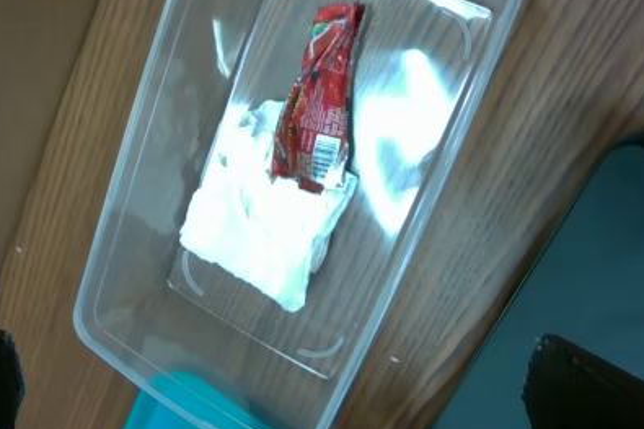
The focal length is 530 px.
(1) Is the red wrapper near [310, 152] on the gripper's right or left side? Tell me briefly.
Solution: Easy: right.
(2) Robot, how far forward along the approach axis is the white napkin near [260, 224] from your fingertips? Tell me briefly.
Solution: 26.5cm in the pointing direction.
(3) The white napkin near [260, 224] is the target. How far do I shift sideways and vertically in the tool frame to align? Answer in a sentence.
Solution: Move the gripper 1.0cm left and 12.8cm down.
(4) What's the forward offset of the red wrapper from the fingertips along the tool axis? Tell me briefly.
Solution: 25.6cm or so.
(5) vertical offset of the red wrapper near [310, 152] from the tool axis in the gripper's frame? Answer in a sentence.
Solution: The gripper should go 6.7cm down.
